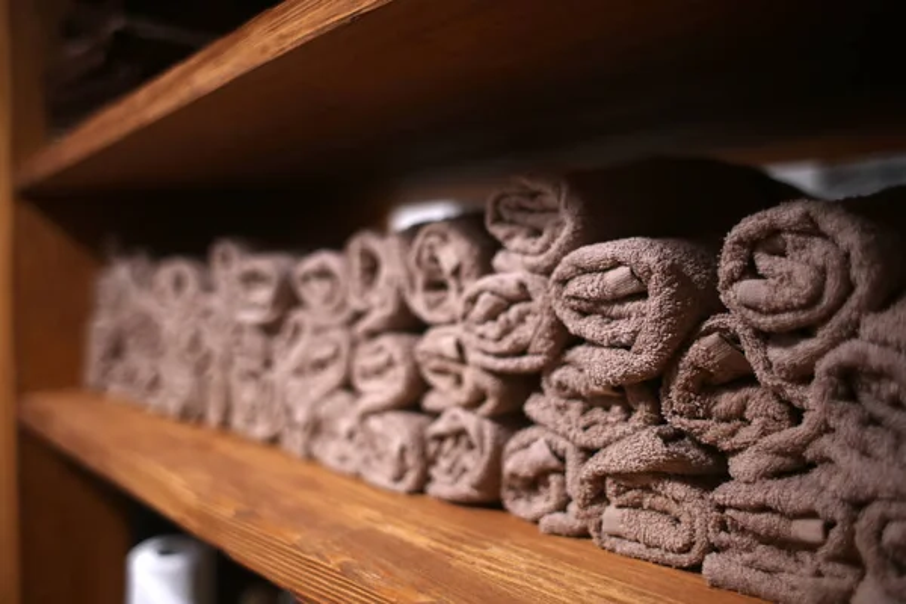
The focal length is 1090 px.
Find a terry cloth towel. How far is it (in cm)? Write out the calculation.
Position in the image: (621, 207)
Edge pixels: (488, 228), (793, 189)
Size in pixels = sqrt((793 - 488)^2 + (228 - 189)^2) = 307 px
True size ≈ 25.0 cm
Distance = focal length * true size / size in pixels = 1090 * 25.0 / 307 = 88.8 cm
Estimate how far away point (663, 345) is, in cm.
78.3
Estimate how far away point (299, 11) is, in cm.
83.0
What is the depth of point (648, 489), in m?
0.82
